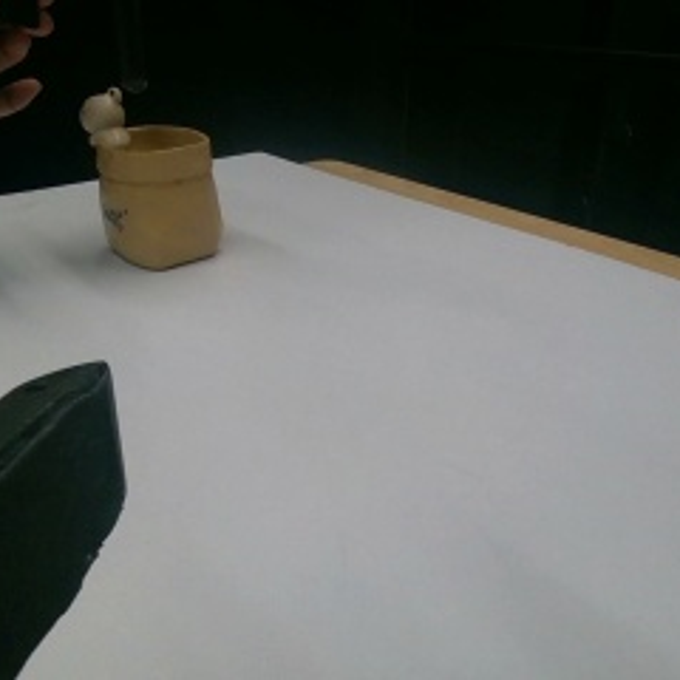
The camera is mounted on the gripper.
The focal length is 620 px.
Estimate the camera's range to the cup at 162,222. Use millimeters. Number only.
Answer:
388
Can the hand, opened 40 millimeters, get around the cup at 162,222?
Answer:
no
